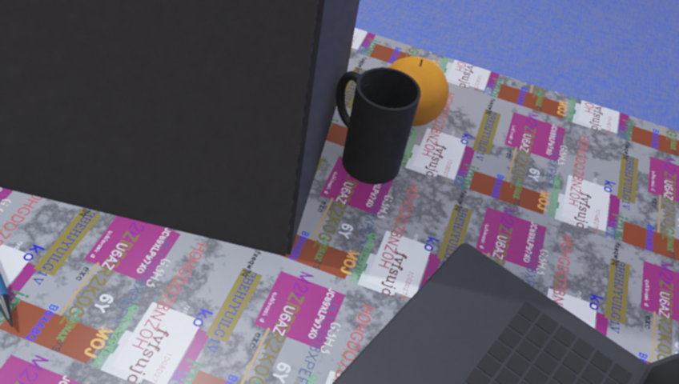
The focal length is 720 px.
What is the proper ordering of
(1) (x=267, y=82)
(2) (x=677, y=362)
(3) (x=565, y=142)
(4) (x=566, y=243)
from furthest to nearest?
1. (3) (x=565, y=142)
2. (4) (x=566, y=243)
3. (2) (x=677, y=362)
4. (1) (x=267, y=82)

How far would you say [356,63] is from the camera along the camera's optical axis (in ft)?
2.996

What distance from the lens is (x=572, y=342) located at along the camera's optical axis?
66.2 centimetres

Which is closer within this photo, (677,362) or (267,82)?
(267,82)

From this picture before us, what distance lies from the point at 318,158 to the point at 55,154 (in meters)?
0.259

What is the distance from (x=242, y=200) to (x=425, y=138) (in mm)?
275

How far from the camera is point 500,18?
251.0 cm

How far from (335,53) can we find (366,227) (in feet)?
0.600

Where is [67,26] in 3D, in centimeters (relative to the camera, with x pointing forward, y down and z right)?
(54.2, -12.5, -20.5)

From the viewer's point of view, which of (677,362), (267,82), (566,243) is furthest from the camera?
(566,243)

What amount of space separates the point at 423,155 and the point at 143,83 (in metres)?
0.356

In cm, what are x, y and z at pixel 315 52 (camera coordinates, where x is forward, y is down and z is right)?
(51.9, -10.1, -1.8)

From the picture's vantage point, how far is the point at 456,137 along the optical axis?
0.845 metres

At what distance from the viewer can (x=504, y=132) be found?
862 mm

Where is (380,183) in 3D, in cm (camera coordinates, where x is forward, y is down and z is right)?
(77.8, -0.9, 4.5)

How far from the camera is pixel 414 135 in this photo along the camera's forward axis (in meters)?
0.838

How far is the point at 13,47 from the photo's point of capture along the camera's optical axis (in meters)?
0.569

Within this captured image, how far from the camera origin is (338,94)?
78.4 cm

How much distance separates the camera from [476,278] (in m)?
0.696

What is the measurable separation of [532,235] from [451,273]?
118 mm

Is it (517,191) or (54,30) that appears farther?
(517,191)

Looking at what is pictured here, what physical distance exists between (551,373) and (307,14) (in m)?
0.380

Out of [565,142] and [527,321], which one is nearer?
[527,321]
